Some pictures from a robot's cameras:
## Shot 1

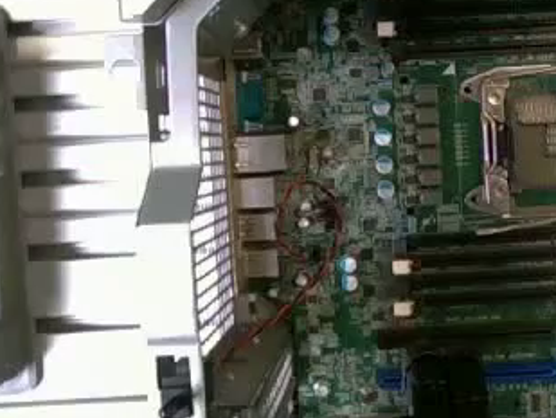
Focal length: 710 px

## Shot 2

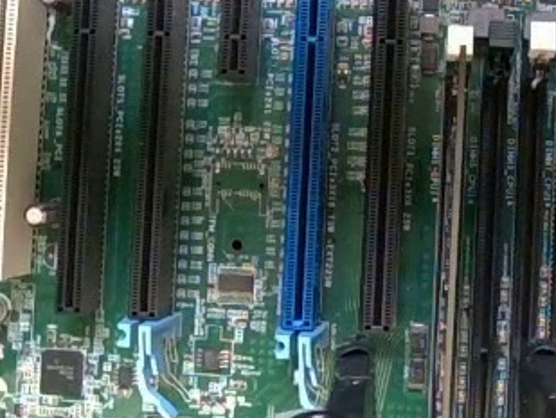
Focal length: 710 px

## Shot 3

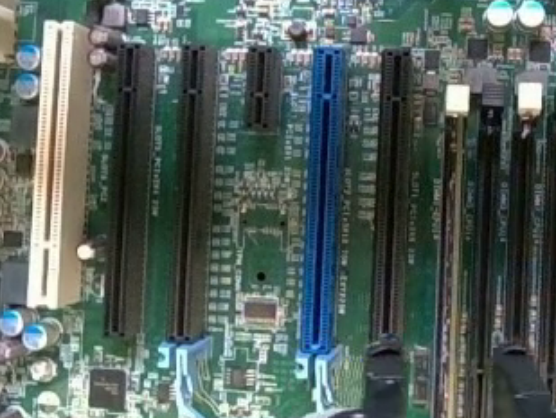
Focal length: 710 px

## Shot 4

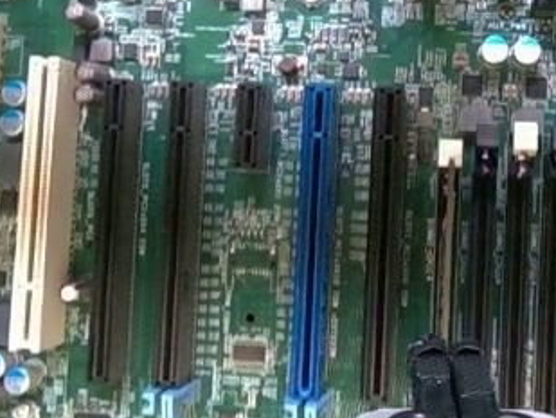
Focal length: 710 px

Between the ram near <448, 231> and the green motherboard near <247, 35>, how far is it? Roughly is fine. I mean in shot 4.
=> About 3 in
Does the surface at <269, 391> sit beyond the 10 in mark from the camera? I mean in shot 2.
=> No
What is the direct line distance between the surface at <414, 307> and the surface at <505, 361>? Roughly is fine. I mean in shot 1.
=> About 2 in
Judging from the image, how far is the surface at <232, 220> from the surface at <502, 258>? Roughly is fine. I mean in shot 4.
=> About 3 in
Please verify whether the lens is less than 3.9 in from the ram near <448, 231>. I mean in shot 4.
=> No
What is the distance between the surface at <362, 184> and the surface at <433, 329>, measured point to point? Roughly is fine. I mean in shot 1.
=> About 3 in
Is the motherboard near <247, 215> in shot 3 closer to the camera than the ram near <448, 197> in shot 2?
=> No
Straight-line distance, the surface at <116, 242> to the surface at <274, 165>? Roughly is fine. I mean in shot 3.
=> About 2 in
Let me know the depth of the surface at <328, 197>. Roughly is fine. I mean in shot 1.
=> About 14 in
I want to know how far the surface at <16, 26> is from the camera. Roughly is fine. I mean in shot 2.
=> About 8 in
